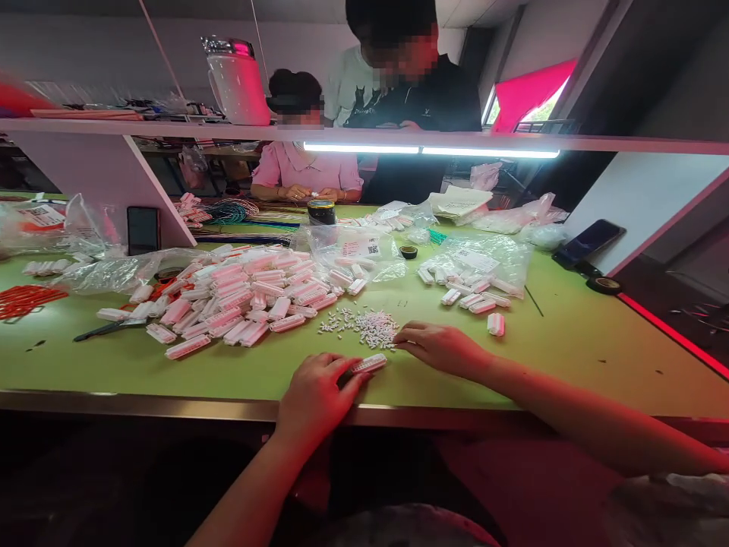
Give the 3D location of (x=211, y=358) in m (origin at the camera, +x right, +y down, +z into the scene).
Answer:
(-0.237, 0.173, 0.391)

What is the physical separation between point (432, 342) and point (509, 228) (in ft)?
2.324

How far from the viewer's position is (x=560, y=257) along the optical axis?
106.4cm

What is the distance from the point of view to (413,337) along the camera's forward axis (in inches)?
13.29

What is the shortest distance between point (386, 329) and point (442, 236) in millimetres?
469

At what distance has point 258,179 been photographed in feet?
3.516

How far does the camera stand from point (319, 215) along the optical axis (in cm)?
58.2

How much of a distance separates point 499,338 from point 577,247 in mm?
797

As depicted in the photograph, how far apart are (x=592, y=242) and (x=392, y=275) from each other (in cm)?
80.3

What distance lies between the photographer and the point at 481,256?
0.592m

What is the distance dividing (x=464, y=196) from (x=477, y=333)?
2.283 feet

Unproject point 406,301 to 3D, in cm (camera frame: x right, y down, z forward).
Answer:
(8.4, 7.6, 49.8)

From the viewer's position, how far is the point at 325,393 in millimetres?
287

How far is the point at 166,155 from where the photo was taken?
205.8 centimetres

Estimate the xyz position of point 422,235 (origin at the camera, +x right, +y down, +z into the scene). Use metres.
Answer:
(0.170, -0.149, 0.716)

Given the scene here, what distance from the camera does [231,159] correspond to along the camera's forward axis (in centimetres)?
279.8

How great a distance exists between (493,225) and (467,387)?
704 mm

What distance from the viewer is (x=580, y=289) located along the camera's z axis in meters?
0.557
